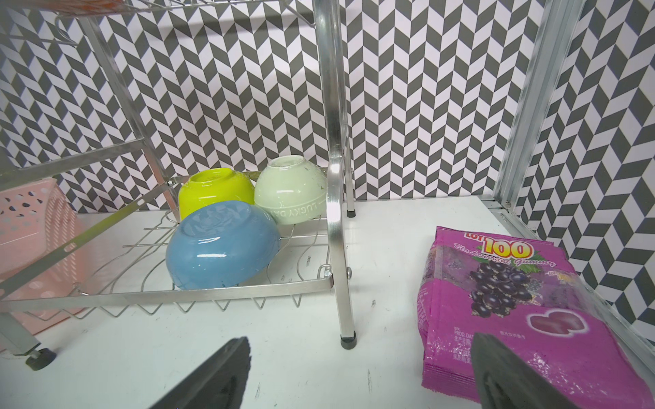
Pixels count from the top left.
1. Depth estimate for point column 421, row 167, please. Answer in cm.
45.0
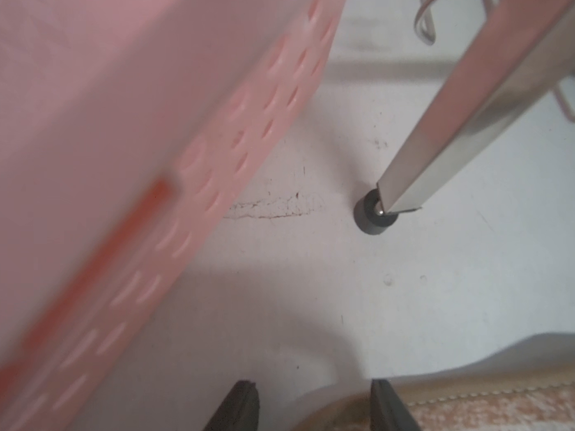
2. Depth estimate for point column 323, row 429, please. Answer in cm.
9.9
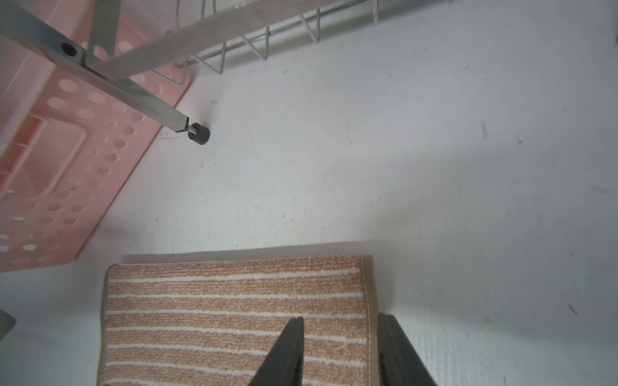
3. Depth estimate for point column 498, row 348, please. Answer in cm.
12.0
